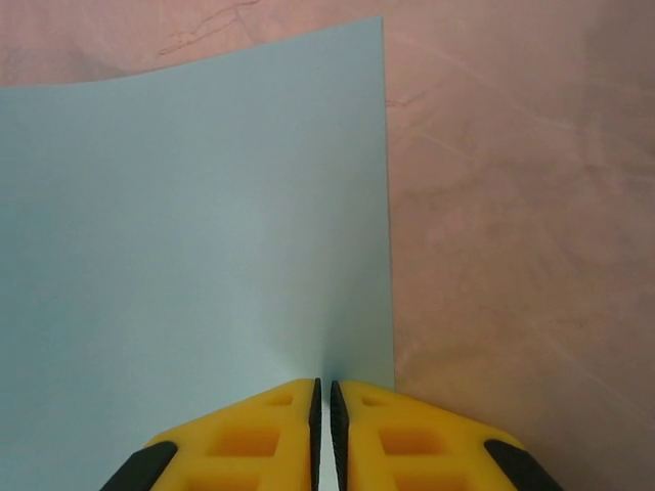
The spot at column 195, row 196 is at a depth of 9.5 centimetres.
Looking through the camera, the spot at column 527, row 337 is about 6.0 centimetres away.
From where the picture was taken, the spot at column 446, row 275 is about 6.5 centimetres away.
